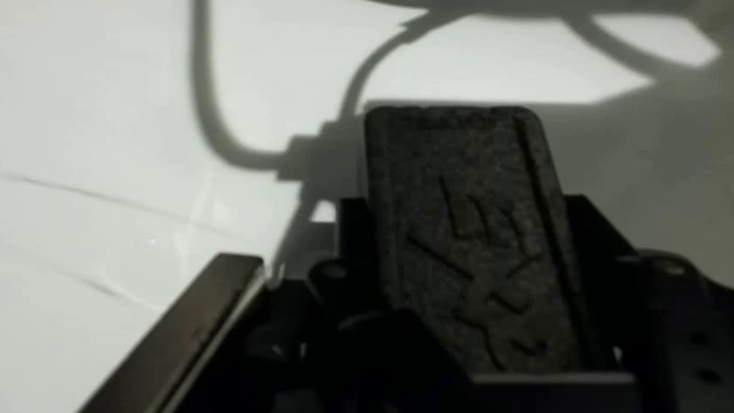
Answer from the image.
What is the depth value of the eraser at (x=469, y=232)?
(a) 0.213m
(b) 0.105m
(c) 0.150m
c
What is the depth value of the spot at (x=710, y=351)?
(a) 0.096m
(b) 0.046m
a
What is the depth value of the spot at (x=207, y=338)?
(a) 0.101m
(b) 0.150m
a
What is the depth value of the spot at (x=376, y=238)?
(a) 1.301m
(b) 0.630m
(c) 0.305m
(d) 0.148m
d
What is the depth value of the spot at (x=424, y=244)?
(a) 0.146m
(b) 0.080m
a
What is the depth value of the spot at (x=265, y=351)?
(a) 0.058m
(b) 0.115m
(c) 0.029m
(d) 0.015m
b
